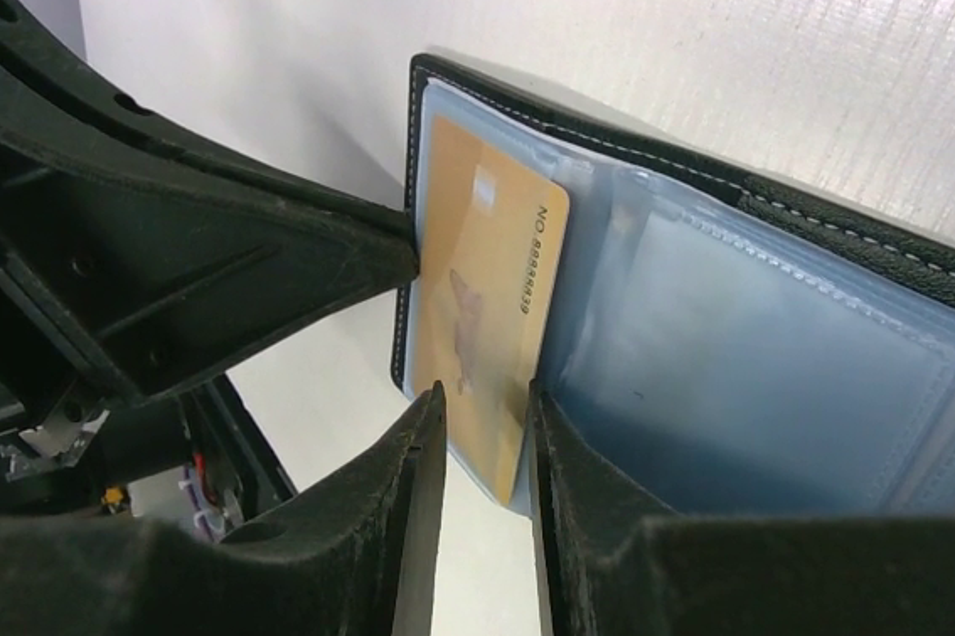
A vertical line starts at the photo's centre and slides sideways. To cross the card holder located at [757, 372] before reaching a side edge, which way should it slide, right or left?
Right
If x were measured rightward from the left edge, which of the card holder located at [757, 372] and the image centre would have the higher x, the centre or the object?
The object
